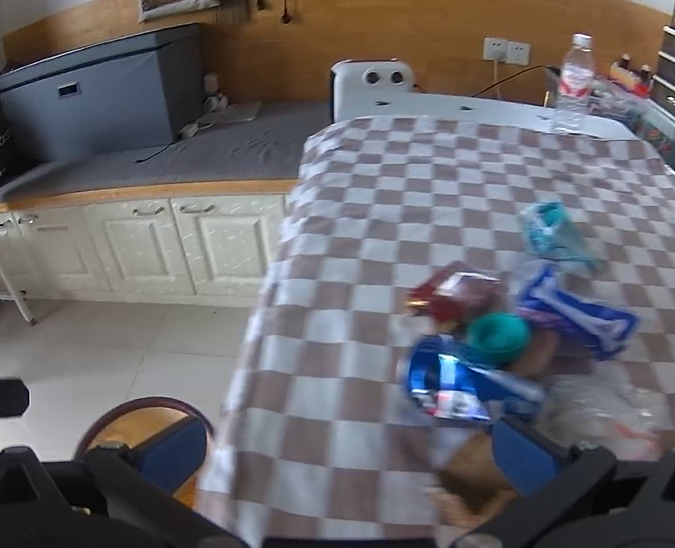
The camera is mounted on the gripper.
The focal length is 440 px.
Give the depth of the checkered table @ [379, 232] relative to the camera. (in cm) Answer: 50.9 cm.
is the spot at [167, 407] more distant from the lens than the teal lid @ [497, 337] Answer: Yes.
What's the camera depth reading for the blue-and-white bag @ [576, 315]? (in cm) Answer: 33.3 cm.
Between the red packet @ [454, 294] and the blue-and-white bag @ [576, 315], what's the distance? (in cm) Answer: 11.1 cm.
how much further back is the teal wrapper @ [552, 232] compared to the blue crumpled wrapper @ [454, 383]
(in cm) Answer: 15.0 cm.
